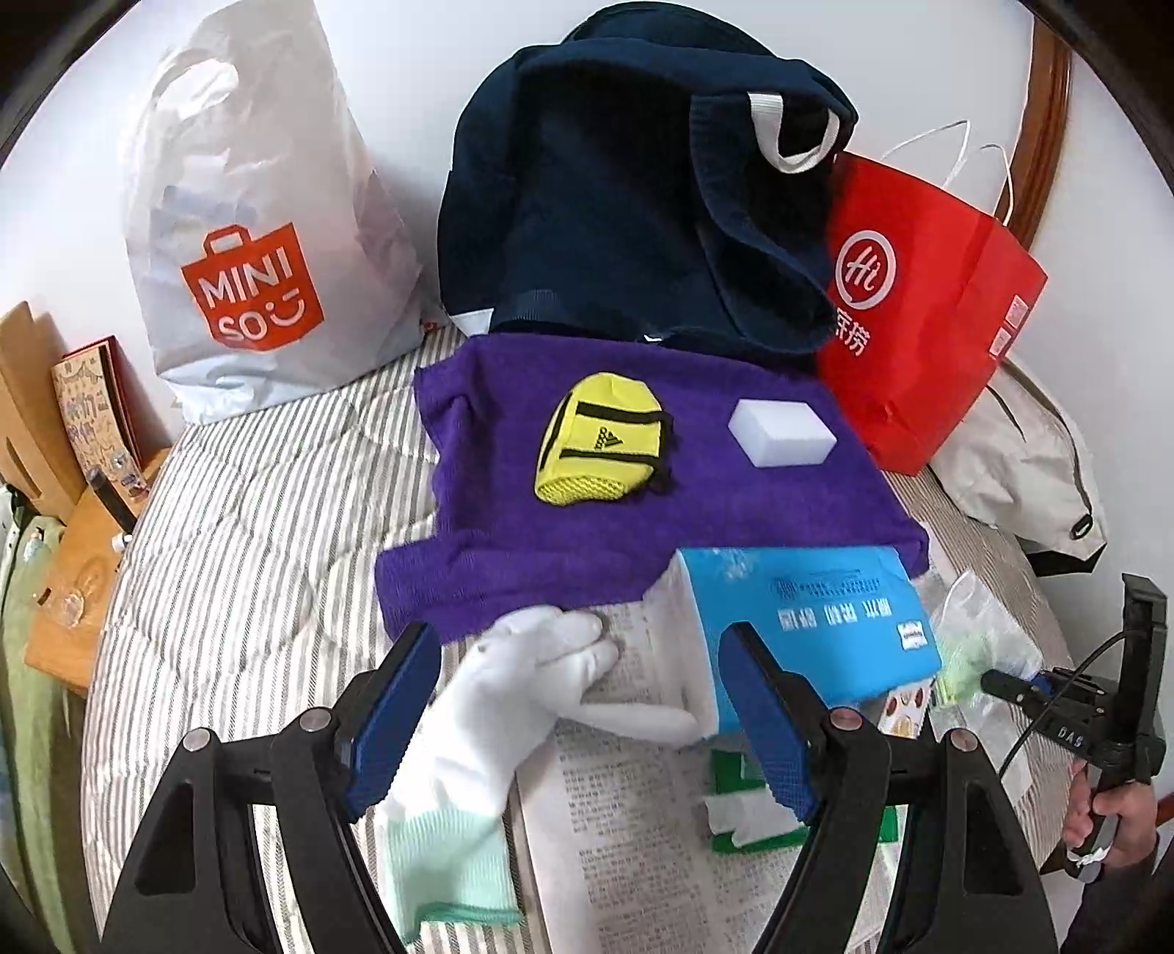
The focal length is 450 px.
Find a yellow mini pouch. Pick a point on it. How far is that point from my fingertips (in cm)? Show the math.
Where the fingertips would meet: at (579, 626), depth ≈ 13.1 cm
Yellow mini pouch: at (602, 451), depth ≈ 27.9 cm
Ahead = object depth − fingertip depth = 27.9 − 13.1 = 14.8 cm
Right of the fingertips ≈ 1.4 cm
Down from the fingertips ≈ -7.1 cm
Straight-line distance = √(ahead² + right² + down²) = √(14.8² + 1.4² + (-7.1)²) = 16.5 cm
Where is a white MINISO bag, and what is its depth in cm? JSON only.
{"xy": [250, 242], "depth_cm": 17.5}
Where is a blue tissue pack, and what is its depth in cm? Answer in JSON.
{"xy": [815, 631], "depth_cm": 18.2}
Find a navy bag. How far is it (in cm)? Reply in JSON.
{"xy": [624, 220], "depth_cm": 34.6}
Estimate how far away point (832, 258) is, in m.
0.36
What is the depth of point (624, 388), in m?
0.31
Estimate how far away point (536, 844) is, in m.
0.16
